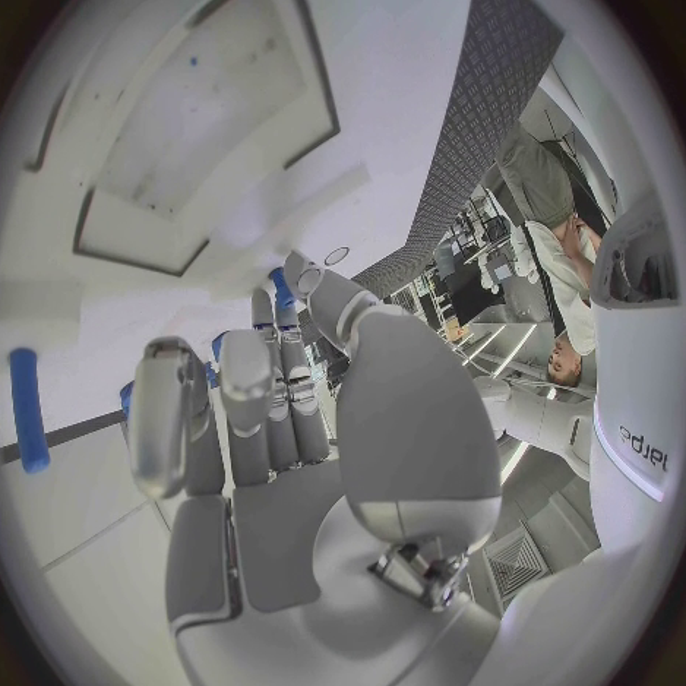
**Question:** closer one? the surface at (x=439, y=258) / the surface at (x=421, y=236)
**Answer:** the surface at (x=421, y=236)

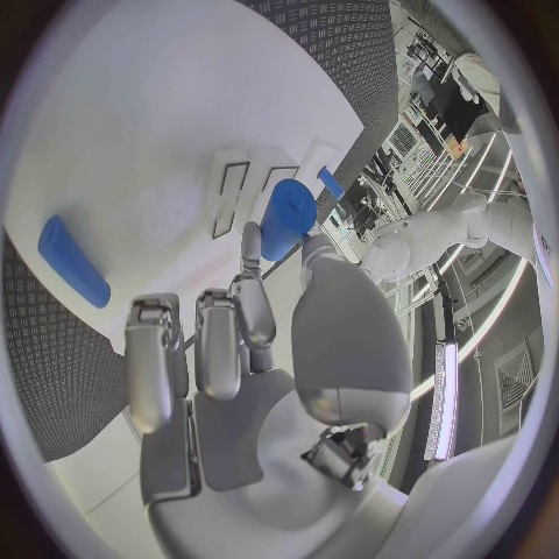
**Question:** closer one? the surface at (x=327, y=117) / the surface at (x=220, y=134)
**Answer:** the surface at (x=220, y=134)

